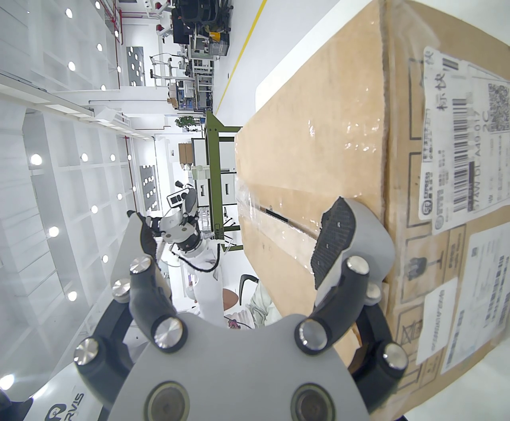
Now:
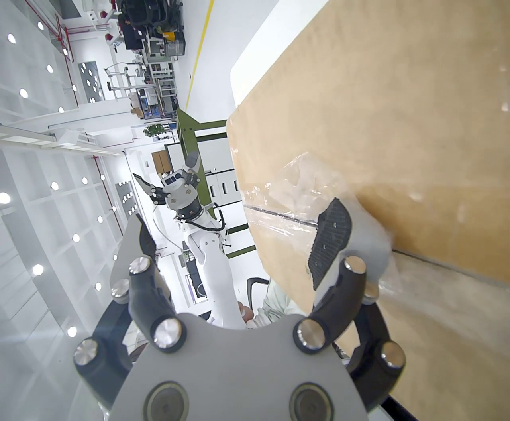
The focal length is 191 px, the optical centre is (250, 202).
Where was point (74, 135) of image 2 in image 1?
[111, 114]
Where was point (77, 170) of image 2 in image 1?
[107, 146]
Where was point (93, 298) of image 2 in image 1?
[98, 269]
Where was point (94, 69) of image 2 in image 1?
[140, 55]
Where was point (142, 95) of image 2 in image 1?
[181, 86]
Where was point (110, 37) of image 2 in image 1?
[160, 28]
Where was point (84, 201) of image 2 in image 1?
[108, 176]
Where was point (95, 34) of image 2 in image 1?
[147, 21]
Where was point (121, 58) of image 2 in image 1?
[167, 48]
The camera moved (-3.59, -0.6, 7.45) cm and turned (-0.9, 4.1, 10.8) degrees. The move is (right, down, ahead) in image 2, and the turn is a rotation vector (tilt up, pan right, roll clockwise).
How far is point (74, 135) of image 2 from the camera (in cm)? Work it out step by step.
Same point in image 1: (111, 114)
Lens distortion: too large to triangulate
Depth by eye ≈ 440.0 cm
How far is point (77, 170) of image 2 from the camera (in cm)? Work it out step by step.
Same point in image 1: (107, 146)
Lens distortion: too large to triangulate
Depth by eye ≈ 496.2 cm
